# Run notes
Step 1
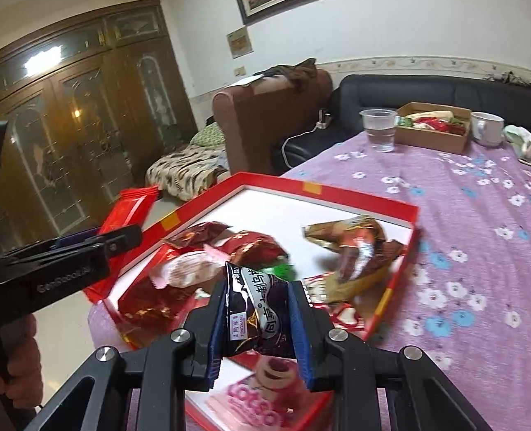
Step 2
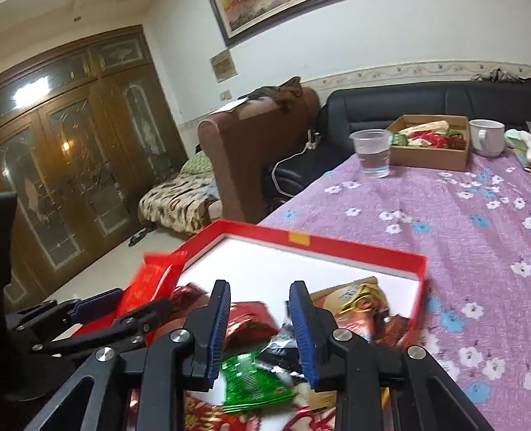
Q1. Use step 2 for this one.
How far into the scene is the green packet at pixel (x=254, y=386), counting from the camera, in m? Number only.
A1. 0.13

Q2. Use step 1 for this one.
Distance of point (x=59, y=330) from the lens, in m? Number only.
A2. 1.21

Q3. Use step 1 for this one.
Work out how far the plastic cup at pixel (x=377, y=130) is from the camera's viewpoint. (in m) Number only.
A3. 0.44

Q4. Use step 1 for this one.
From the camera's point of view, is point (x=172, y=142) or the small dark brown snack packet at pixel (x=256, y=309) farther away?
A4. point (x=172, y=142)

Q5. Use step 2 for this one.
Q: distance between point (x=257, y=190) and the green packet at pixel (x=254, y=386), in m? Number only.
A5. 1.36

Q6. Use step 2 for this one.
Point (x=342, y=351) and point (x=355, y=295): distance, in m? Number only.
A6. 0.09

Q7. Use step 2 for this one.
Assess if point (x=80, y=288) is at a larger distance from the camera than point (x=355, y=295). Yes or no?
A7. Yes.

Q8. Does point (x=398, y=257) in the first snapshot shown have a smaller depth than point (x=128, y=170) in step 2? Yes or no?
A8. Yes.

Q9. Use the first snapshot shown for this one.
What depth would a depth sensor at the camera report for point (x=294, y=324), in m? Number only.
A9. 0.09

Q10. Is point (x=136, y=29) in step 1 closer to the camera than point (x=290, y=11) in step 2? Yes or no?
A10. No.

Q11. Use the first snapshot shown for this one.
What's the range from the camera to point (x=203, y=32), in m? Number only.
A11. 2.35

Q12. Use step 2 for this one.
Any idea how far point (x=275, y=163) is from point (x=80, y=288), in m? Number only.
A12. 2.23

